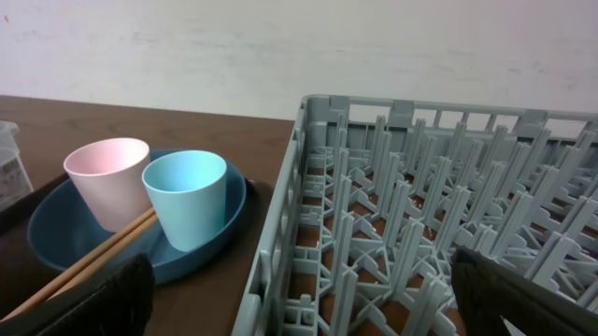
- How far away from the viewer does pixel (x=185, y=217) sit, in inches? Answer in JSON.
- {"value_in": 10.5}
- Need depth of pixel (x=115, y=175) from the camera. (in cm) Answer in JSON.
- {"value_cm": 28.0}
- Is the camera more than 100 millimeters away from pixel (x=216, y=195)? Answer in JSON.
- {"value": true}
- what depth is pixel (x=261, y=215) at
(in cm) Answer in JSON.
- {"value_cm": 36.8}
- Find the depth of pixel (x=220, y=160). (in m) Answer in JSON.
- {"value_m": 0.300}
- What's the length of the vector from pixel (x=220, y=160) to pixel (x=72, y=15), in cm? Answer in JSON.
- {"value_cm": 53.2}
